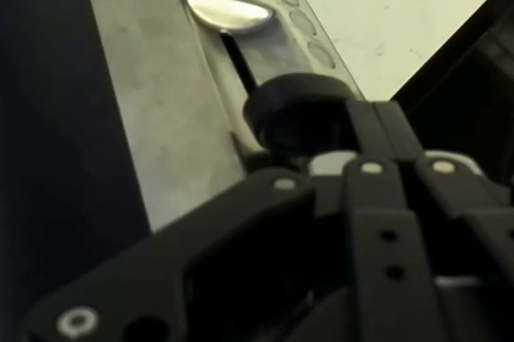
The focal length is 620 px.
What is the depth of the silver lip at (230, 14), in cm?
22.5
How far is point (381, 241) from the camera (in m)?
0.096
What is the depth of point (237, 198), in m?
0.115
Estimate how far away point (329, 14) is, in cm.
32.5
